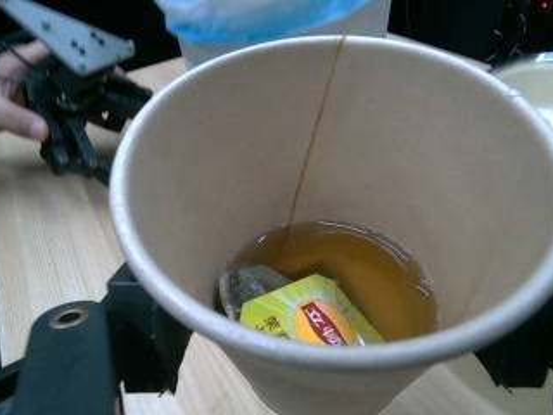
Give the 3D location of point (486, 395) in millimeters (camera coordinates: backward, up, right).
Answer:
(-193, -99, 111)

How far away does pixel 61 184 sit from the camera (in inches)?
14.41

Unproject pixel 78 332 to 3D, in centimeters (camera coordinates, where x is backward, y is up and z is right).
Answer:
(-6.2, -2.1, -3.3)

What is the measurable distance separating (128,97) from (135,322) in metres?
0.333

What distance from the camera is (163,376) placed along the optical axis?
0.236 ft

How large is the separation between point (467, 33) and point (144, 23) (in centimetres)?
131.1

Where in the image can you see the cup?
(337, 156)

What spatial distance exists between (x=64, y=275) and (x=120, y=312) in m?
0.248

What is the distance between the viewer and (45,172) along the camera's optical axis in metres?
0.383

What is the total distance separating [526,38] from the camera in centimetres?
175.9

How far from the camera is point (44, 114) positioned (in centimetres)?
30.7

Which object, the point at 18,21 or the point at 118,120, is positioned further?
the point at 118,120

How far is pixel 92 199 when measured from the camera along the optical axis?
34.5cm

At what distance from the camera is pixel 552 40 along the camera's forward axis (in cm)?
174.8

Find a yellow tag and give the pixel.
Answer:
(315, 317)

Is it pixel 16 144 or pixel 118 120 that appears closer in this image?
pixel 118 120

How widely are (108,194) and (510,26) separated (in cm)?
199.8

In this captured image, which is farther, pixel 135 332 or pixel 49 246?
pixel 49 246

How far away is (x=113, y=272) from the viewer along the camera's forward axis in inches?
10.98
